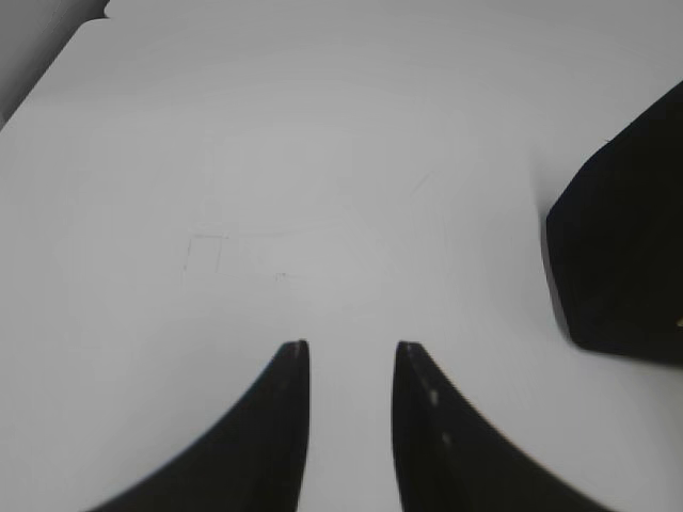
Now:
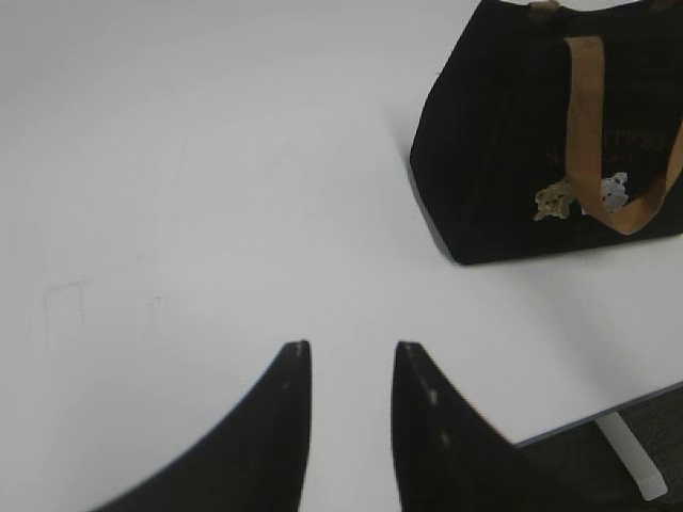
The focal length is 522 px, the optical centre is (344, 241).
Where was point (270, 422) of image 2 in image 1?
on the gripper
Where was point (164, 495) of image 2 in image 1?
on the gripper
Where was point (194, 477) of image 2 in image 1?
on the gripper
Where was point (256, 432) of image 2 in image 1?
on the gripper
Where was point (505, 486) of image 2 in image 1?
on the gripper
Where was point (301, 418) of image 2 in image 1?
on the gripper
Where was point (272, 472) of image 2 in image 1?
on the gripper
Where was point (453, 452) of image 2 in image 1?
on the gripper
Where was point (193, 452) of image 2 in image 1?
on the gripper
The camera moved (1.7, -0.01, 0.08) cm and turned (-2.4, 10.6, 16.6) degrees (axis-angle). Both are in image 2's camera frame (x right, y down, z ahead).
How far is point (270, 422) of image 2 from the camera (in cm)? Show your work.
In image 1: it moves with the camera, so can't triangulate
Estimated depth: about 8.2 cm
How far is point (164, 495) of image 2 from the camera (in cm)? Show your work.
In image 1: it moves with the camera, so can't triangulate
Estimated depth: about 6.3 cm
